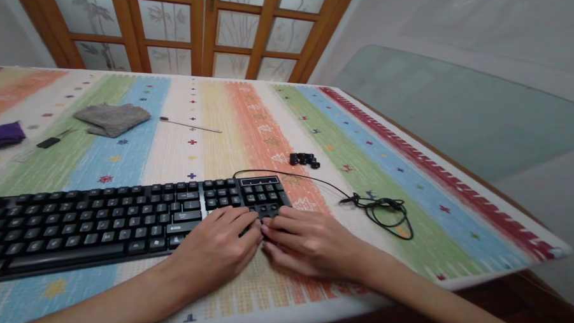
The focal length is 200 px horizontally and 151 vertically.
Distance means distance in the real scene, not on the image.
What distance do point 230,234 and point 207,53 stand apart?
2.124 metres

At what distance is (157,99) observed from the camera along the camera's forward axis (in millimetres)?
494

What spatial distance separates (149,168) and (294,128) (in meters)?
0.399

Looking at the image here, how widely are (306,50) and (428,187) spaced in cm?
210.7

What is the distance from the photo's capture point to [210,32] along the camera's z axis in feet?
4.803

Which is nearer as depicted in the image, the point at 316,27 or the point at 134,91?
the point at 134,91

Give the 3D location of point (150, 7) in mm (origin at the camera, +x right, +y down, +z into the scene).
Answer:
(-1040, -1611, 1145)

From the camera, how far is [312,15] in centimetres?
167.2

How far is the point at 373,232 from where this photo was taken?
0.405m

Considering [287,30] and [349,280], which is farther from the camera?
[287,30]

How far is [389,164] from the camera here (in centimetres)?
57.7

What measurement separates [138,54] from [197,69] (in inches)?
22.78

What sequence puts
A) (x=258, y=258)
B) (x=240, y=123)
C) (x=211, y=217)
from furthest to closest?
(x=240, y=123)
(x=258, y=258)
(x=211, y=217)

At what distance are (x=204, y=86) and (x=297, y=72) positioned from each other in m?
1.861

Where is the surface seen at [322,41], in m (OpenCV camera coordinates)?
(0.354, -1.572, 1.932)

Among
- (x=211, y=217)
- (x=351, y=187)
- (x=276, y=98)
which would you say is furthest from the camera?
(x=276, y=98)

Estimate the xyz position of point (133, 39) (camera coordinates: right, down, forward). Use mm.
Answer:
(-1271, -1366, 1246)

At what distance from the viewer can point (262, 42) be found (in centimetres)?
176.1

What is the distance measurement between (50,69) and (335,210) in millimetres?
998

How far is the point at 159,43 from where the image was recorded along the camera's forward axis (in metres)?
1.394

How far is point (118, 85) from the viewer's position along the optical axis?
490 millimetres

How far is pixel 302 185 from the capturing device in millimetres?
426

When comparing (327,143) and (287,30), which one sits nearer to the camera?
(327,143)
